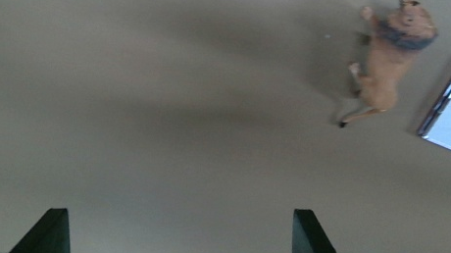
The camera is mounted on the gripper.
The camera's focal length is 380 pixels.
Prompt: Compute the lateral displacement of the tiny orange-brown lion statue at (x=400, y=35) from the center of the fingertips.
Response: 5.7 inches to the right

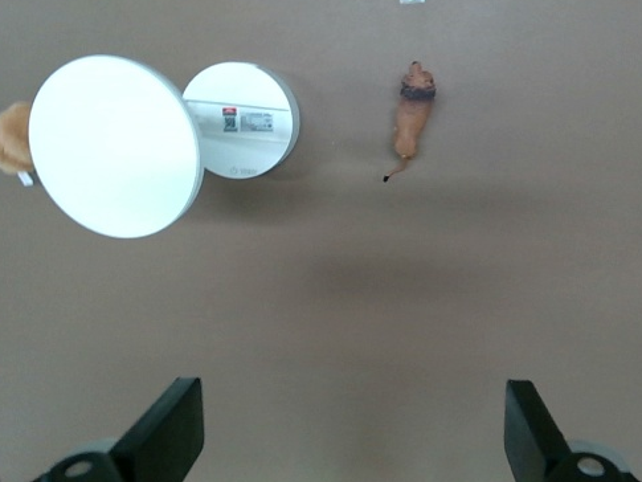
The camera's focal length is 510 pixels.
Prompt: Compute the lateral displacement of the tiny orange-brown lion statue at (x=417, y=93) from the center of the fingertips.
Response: 1.5 inches to the right

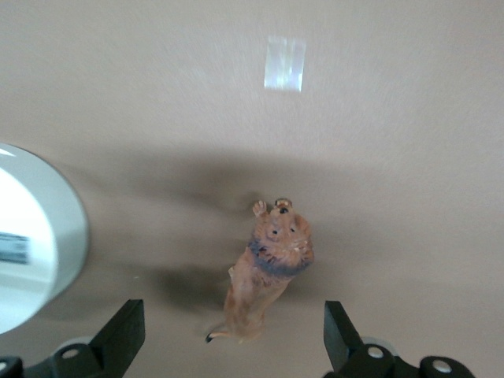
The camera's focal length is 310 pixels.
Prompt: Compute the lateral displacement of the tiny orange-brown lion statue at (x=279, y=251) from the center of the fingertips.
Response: 0.8 inches to the right

